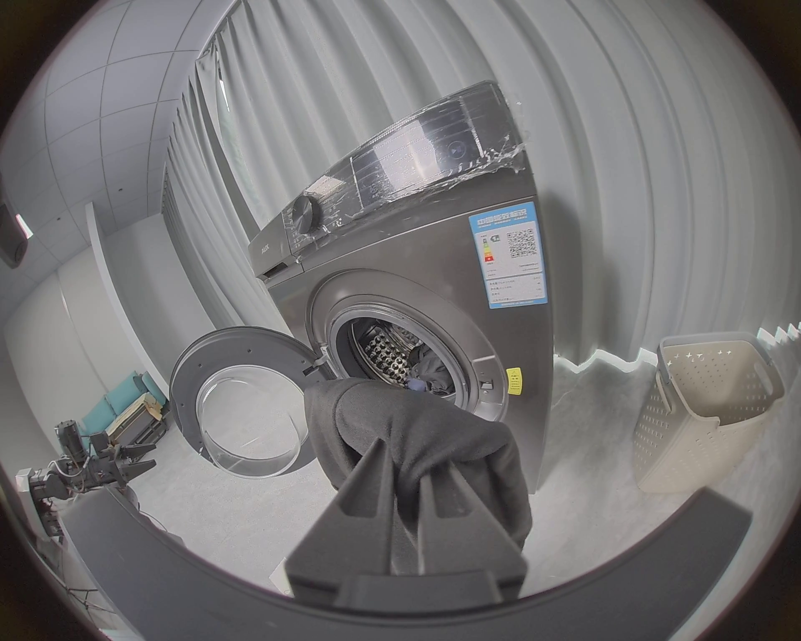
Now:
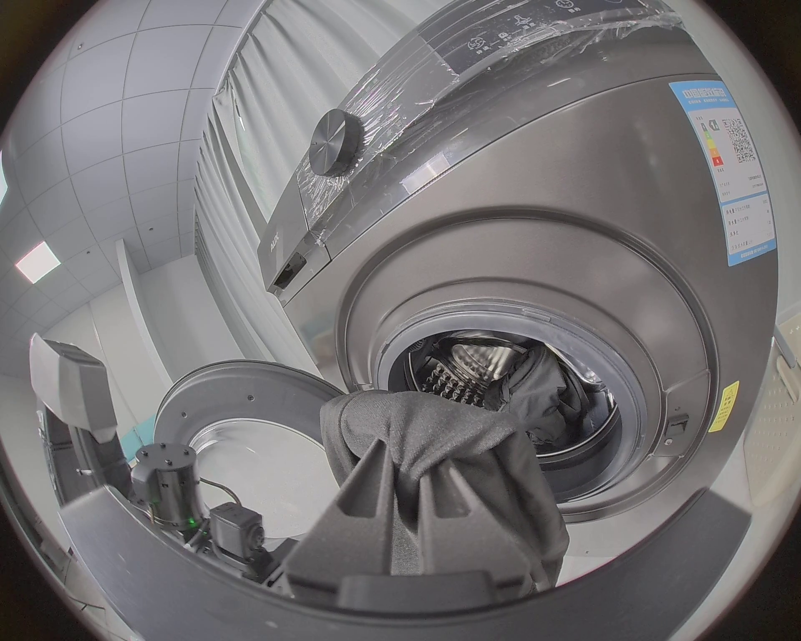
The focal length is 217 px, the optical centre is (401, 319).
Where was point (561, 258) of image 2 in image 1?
[406, 293]
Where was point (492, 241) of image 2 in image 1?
[379, 280]
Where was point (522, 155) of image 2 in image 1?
[387, 250]
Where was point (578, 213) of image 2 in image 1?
[410, 277]
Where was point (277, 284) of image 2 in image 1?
[265, 275]
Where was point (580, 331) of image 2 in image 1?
[418, 325]
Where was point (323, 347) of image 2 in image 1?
[296, 318]
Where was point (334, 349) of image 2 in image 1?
[303, 319]
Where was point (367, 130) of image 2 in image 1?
[324, 214]
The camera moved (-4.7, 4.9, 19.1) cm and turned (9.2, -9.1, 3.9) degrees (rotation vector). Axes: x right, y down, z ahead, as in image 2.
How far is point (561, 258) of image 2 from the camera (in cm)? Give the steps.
Same point in image 1: (406, 293)
Lens distortion: too large to triangulate
Depth by eye ≈ 11.7 cm
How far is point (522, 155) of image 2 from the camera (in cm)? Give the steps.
Same point in image 1: (387, 250)
Lens distortion: too large to triangulate
Depth by eye ≈ 9.6 cm
